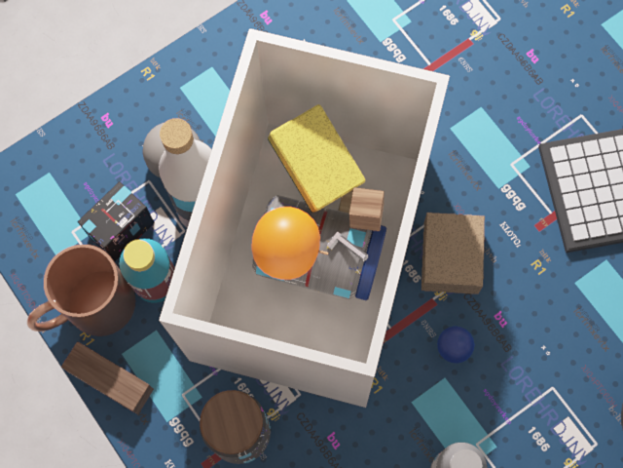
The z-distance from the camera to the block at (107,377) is 114cm.
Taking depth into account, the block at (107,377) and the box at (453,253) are 40cm apart.
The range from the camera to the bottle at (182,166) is 105cm.
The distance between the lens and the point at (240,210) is 121cm.
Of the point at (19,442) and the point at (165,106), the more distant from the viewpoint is the point at (19,442).
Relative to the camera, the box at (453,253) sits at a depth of 117cm.
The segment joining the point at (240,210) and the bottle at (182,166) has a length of 17cm.
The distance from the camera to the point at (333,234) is 110cm.
